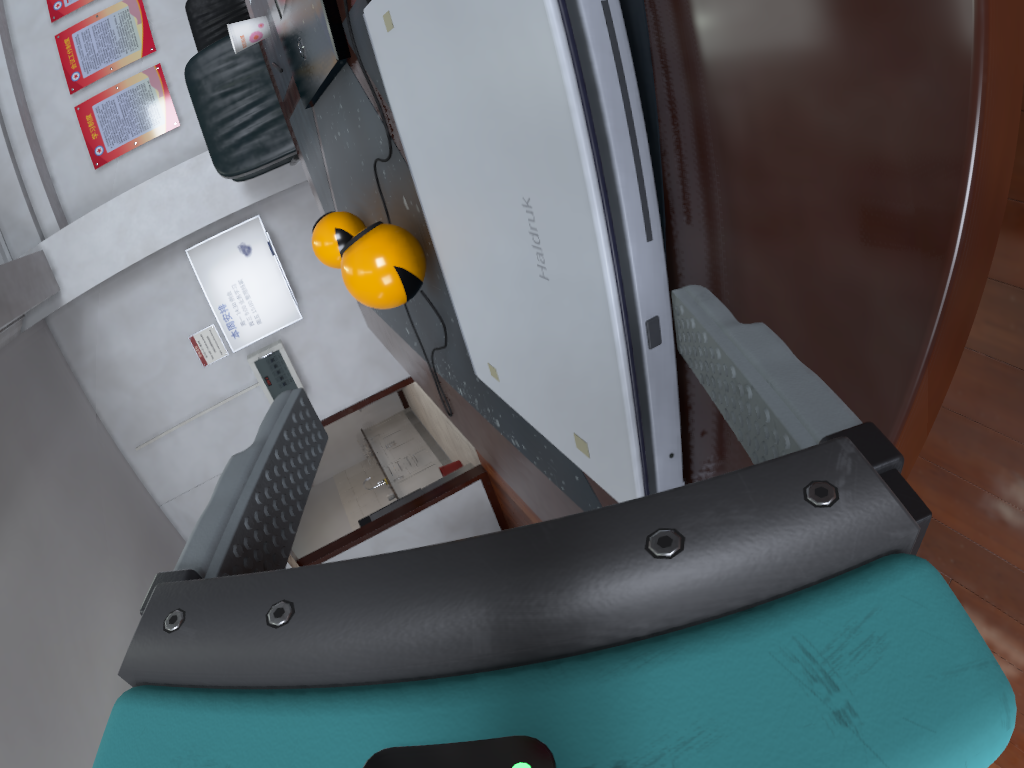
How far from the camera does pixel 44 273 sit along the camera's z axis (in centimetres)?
231.6

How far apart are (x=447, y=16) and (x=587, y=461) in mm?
259

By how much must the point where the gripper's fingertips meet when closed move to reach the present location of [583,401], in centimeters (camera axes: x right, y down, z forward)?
(4.5, 1.4, 13.1)

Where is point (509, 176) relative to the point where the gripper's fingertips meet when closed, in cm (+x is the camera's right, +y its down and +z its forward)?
(0.6, -9.4, 8.6)

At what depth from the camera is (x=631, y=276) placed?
0.215 meters

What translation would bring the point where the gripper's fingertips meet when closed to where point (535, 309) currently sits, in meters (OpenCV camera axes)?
(0.020, -0.035, 0.132)

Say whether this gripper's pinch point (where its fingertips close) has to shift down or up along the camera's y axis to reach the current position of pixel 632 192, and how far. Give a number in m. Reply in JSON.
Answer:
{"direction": "up", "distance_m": 0.071}

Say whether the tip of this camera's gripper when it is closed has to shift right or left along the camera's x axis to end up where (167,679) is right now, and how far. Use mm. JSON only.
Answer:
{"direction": "left", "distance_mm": 41}

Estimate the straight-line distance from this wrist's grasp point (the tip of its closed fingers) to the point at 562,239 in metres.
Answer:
0.096

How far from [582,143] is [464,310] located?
236 mm

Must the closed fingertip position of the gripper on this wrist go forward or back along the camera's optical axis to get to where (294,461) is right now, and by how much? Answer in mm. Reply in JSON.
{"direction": "back", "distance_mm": 19}

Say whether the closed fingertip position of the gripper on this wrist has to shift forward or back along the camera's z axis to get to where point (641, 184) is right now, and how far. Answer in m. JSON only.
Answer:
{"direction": "forward", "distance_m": 0.045}

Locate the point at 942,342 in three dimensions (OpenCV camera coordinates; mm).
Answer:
(139, -13, 131)

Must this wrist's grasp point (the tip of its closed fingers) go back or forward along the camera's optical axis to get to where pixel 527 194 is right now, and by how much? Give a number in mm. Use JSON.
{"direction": "forward", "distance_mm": 79}

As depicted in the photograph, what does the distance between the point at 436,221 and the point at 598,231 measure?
0.199 metres

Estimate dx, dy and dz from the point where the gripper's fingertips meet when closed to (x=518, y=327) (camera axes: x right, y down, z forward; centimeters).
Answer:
(1.1, -2.9, 16.7)

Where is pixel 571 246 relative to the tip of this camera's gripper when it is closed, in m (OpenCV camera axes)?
(0.032, -0.054, 0.068)

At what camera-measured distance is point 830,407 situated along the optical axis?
85 millimetres

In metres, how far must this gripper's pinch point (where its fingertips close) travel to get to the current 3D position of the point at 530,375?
0.188

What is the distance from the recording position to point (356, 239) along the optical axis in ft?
1.753
